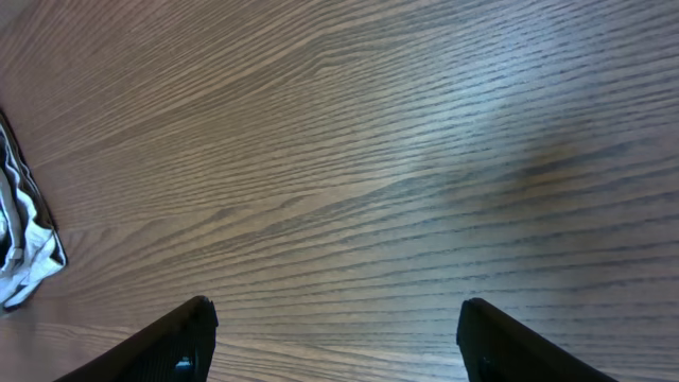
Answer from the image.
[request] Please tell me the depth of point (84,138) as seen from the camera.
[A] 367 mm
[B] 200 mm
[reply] A
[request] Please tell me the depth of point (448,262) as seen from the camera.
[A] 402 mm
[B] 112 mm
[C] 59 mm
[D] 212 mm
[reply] D
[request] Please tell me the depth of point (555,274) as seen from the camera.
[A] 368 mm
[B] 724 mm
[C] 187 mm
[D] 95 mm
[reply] C
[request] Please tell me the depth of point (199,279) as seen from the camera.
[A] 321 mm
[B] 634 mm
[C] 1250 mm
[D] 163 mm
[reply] A
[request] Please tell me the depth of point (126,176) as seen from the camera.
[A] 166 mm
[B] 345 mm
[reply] B
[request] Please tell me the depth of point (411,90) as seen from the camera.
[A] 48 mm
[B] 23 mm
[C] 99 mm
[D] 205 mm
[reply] D
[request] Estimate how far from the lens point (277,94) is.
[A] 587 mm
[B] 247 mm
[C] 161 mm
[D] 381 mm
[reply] B
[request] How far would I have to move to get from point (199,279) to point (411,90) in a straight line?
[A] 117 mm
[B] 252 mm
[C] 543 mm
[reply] B
